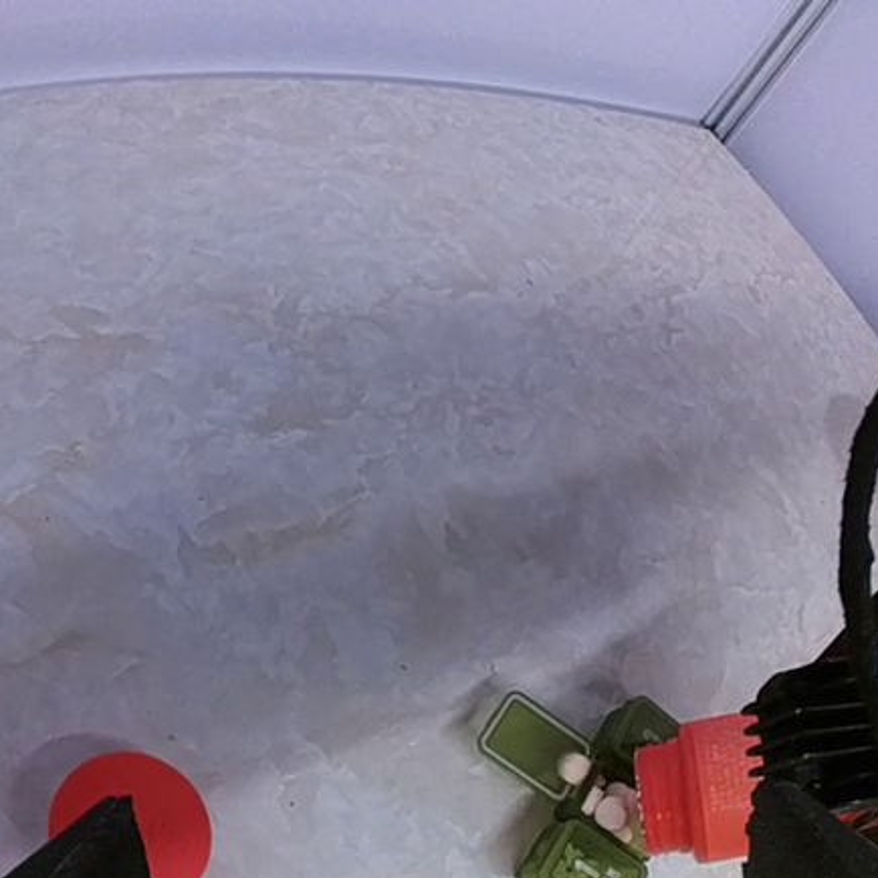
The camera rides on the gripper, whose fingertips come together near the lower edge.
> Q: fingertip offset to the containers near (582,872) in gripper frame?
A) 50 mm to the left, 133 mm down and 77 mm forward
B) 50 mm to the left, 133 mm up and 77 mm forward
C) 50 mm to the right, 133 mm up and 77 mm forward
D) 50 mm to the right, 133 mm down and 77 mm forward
D) 50 mm to the right, 133 mm down and 77 mm forward
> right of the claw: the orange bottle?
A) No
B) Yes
B) Yes
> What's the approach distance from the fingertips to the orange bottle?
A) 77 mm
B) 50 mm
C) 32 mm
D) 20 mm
A) 77 mm
